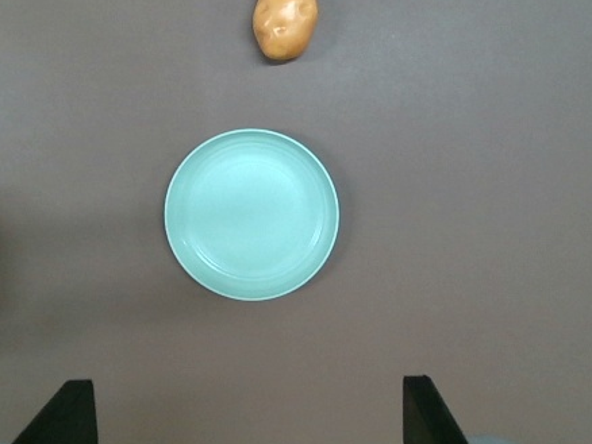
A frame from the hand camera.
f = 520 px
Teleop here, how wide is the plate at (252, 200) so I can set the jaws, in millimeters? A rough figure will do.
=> Approximately 197 millimetres
